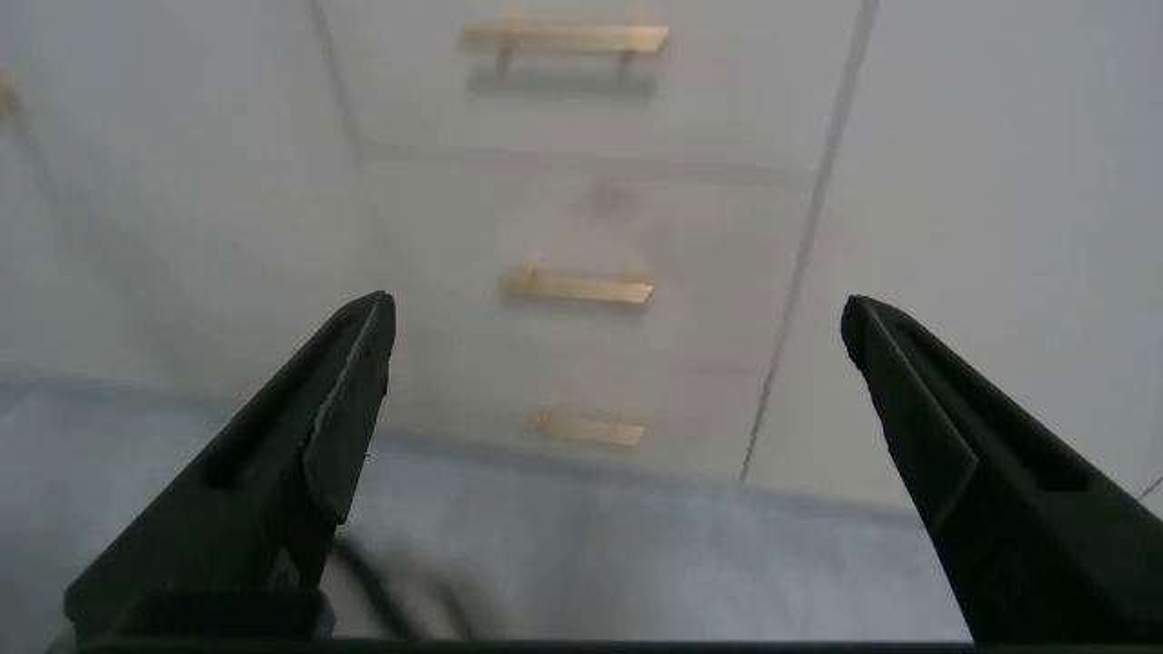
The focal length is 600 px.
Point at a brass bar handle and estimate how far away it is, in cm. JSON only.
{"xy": [631, 39], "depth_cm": 41.7}
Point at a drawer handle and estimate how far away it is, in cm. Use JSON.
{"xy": [567, 427], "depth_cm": 77.1}
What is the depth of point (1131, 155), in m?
0.410
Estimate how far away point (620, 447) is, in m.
0.790
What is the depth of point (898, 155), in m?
0.443
